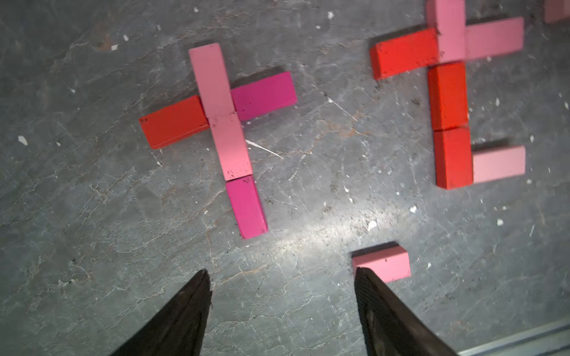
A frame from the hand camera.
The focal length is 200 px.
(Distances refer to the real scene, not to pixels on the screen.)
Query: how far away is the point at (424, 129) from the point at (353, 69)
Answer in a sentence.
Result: Measured point to point, the point at (353, 69) and the point at (424, 129) are 102 millimeters apart.
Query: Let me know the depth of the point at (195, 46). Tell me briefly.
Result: The scene depth at the point at (195, 46) is 197 millimeters.
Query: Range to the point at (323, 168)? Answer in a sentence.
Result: Seen from the camera, the point at (323, 168) lies at a depth of 219 millimeters.
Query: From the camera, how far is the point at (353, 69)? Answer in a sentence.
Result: Along the camera's viewing axis, the point at (353, 69) is 207 millimeters out.
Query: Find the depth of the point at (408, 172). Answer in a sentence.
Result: In this image, the depth of the point at (408, 172) is roughly 225 millimeters.
